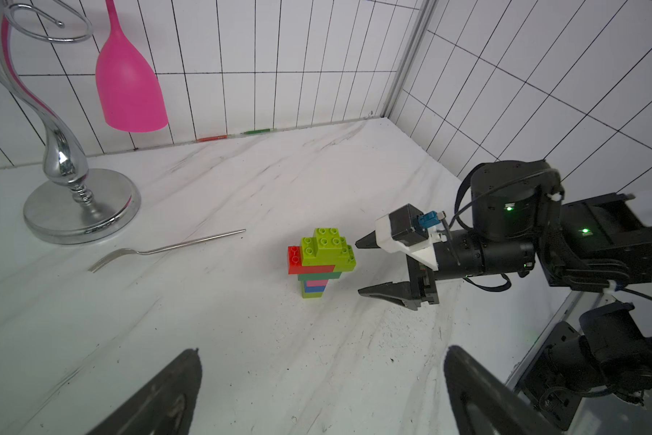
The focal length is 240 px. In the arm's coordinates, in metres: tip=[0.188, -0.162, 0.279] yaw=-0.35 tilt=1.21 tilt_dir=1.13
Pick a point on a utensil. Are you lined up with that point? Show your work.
Utensil: at (129, 89)
Where the gripper would land if it went straight down: (265, 421)
Offset right in the picture ≈ -0.246 m
Offset up in the picture ≈ 0.331 m
Picture right, in the arm's axes = (cos(yaw), sin(yaw)) = (cos(-0.35), sin(-0.35)) = (0.939, -0.343)
Picture up, in the arm's axes = (-sin(yaw), cos(yaw)) = (0.343, 0.939)
Move = offset right × picture right + offset up × picture up = -0.246 × (0.939, -0.343) + 0.331 × (0.343, 0.939) = (-0.117, 0.395) m
New position = tip + move = (0.188, -0.162) + (-0.117, 0.395) = (0.071, 0.233) m
Distance to move = √((-0.117)² + 0.395²) = 0.412 m
Lined up (within 0.02 m)? 0.412 ≥ 0.02, so no
